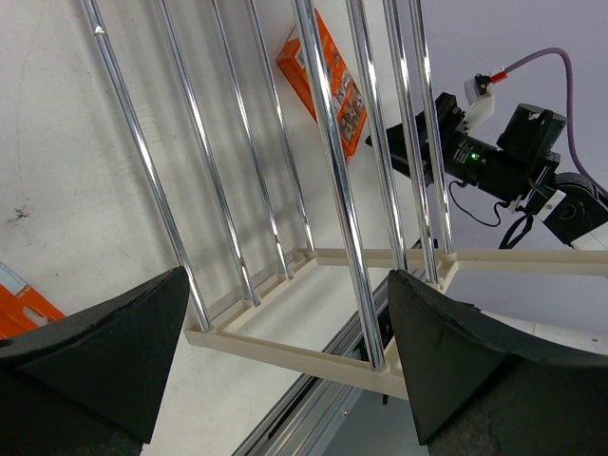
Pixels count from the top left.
Along the approach direction, how far must the gripper still advance to reach the metal rail @ x=131, y=123, in centimeters? Just the number.
16

How far is the orange box @ x=351, y=113 displaced sideways from the gripper fingers, in centimeters?
7 to the right

The orange box @ x=351, y=113: how far in front of the fingers, along the direction the hand points, in centimeters? Just the number.
40

Tell me the sideways distance I'd have to cover to line up with the metal rail @ x=131, y=123. In centimeters, please.
13 to the left

